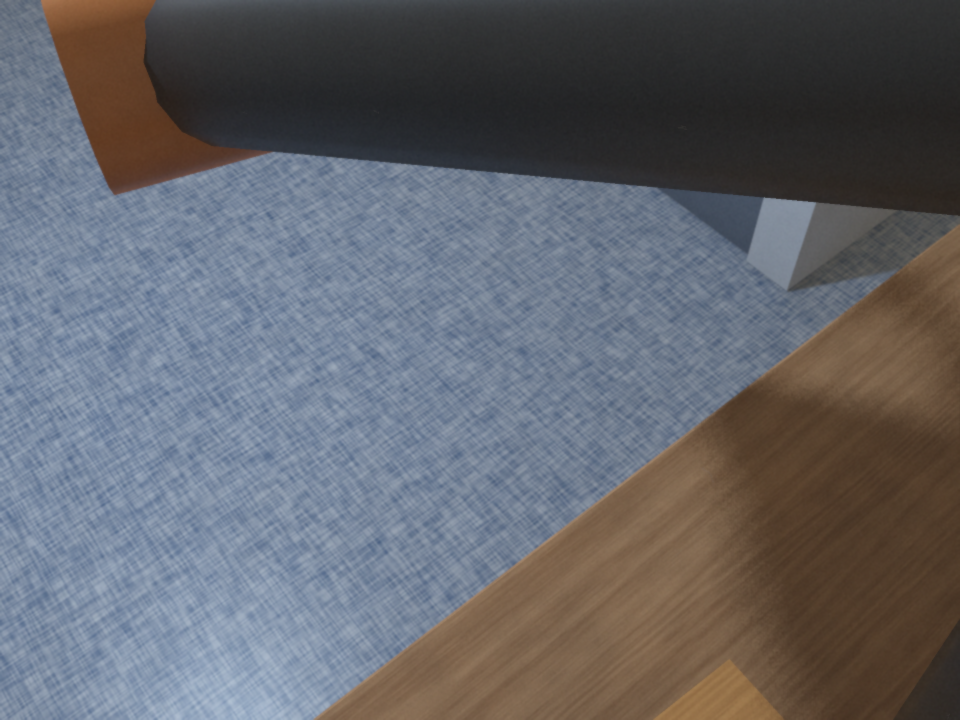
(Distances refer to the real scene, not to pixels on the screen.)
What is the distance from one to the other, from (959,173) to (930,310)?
0.52 metres

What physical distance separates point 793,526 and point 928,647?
0.09 meters

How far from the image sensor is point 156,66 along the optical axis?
339 mm

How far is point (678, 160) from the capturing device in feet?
0.62

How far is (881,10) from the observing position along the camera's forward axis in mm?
144

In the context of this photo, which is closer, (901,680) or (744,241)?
(901,680)

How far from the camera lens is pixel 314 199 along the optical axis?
6.032ft

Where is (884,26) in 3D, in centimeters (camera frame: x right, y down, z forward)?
(5.7, -4.7, 14.4)

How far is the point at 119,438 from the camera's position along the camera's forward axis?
1.53m

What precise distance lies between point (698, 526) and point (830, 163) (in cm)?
39.7

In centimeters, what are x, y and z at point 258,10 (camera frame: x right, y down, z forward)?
(-6.1, -9.7, 28.4)

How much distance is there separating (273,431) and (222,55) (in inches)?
50.06

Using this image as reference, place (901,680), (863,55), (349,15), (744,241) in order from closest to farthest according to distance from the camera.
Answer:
(863,55), (349,15), (901,680), (744,241)

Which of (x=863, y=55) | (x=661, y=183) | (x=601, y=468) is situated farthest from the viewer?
(x=601, y=468)

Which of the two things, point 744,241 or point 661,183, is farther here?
point 744,241

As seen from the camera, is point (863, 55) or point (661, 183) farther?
point (661, 183)

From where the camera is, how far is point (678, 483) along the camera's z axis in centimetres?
55.5

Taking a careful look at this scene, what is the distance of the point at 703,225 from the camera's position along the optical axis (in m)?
1.78

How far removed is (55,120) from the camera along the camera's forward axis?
198.5 centimetres

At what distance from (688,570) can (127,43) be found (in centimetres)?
35.9

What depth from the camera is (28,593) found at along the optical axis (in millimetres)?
1381

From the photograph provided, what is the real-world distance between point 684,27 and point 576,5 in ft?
0.09

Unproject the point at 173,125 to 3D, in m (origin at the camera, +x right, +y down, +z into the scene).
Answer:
(-0.107, -0.082, 0.358)
